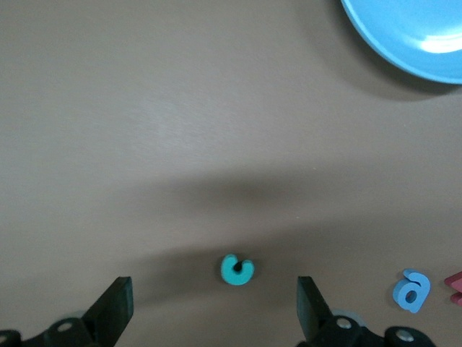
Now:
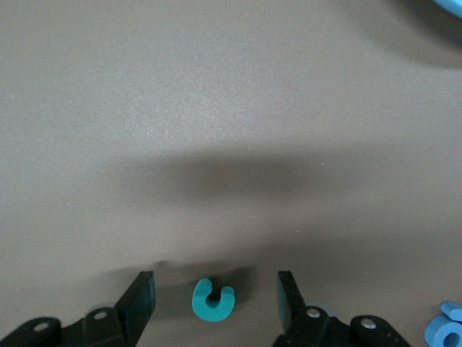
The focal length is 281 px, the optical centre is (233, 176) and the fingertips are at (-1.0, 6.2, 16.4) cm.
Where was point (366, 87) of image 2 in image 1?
[342, 114]
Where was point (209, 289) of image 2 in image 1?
[234, 261]
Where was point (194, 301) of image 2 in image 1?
[222, 270]
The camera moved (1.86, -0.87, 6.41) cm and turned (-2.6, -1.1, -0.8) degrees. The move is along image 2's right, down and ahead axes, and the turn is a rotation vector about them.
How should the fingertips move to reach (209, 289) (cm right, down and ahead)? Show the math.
In image 1: (234, 261)
Lens distortion: small
Corrected for the turn = (234, 261) rotated by (2.6, 1.1, 0.8) degrees = (238, 247)
Shift in y = 247 − 289 = -42 px
Pixels from centre = 247 − 176 = 71 px
Depth = (focal length × move down − pixels from centre × move ahead) ÷ shift = (281 × (-0.87) − 71 × 6.41) ÷ (-42) = (-244.47 − 455.11) ÷ (-42) = -699.58 ÷ (-42) = 16.7 cm
Right of the camera = (x − centre x) × depth ÷ focal length = (209 − 233) × 16.7 ÷ 281 = -1.4 cm
Down from the camera = (y − centre y) × depth ÷ focal length = (289 − 176) × 16.7 ÷ 281 = 6.7 cm
From the fingertips = (right, down, depth) − fingertips = (-1.4, 6.7, 16.7) − (-1.0, 6.2, 16.4) = (-0.4, 0.5, 0.3) cm
Between the fingers? yes
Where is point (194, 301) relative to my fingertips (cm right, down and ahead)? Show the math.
In image 1: (222, 270)
Lens distortion: small
Corrected for the turn = (222, 270) rotated by (2.6, 1.1, 0.8) degrees = (226, 256)
Shift in y = 256 − 301 = -45 px
Pixels from centre = 256 − 176 = 80 px
Depth = (focal length × move down − pixels from centre × move ahead) ÷ shift = (281 × (-0.87) − 80 × 6.41) ÷ (-45) = (-244.47 − 512.8) ÷ (-45) = -757.27 ÷ (-45) = 16.8 cm
Right of the camera = (x − centre x) × depth ÷ focal length = (194 − 233) × 16.8 ÷ 281 = -2.3 cm
Down from the camera = (y − centre y) × depth ÷ focal length = (301 − 176) × 16.8 ÷ 281 = 7.5 cm
From the fingertips = (right, down, depth) − fingertips = (-2.3, 7.5, 16.8) − (-1.0, 6.2, 16.4) = (-1.3, 1.3, 0.4) cm
Between the fingers? maybe
